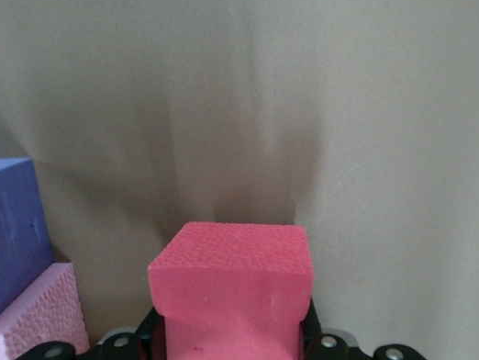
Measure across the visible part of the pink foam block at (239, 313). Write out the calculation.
Actual size ≈ 5.2 cm
Edges: (161, 313), (305, 313)
Size in pixels = 305 - 161 = 144 px
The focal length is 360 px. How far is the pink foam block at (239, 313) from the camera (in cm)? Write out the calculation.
Depth = focal length × actual size / size in pixels = 360 × 5.2 / 144 = 13.0 cm
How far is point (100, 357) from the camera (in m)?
0.11
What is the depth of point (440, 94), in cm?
17.8
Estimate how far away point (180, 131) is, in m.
0.18
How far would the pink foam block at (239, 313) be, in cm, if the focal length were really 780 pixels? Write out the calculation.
Depth = focal length × actual size / size in pixels = 780 × 5.2 / 144 = 28.2 cm
